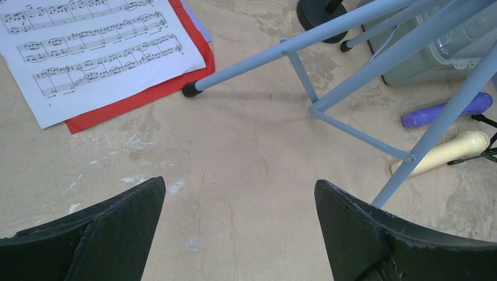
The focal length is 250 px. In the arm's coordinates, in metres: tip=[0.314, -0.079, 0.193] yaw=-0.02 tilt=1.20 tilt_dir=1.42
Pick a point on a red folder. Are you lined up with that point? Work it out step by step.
Red folder: pixel (146, 93)
Where the gripper would land if it went straight down: (197, 208)
Error right in the picture ≈ -0.077 m
Error up in the picture ≈ 0.139 m
Picture right, in the arm's axes = (cos(yaw), sin(yaw)) = (cos(-0.02), sin(-0.02)) = (1.000, -0.020)
Picture up, in the arm's axes = (-sin(yaw), cos(yaw)) = (0.020, 1.000)
Move = error right × picture right + error up × picture up = -0.077 × (1.000, -0.020) + 0.139 × (0.020, 1.000) = (-0.074, 0.141) m
New position = tip + move = (0.314, -0.079) + (-0.074, 0.141) = (0.240, 0.062) m
Length of the move = √((-0.074)² + 0.141²) = 0.159 m
Lined up (within 0.02 m)? 0.159 ≥ 0.02, so no
